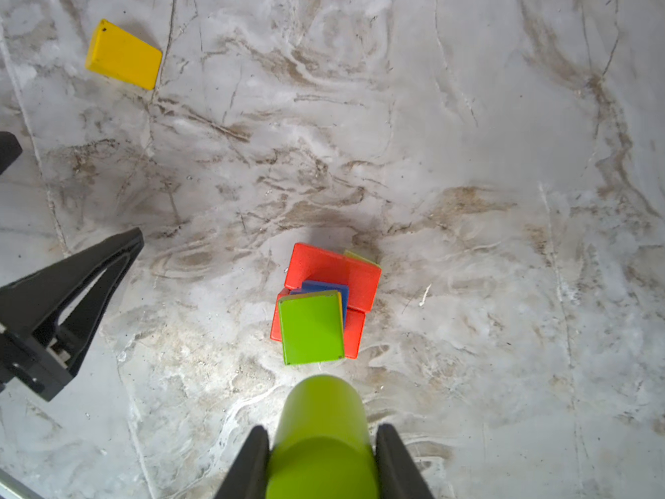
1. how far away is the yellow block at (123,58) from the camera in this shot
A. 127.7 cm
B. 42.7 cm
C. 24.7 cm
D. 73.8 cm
C
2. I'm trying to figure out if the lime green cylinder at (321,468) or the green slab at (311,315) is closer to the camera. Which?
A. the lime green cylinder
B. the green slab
A
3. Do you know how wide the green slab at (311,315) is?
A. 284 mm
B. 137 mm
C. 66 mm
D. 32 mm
D
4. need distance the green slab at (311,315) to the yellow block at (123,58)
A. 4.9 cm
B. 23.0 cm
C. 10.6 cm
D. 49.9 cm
B
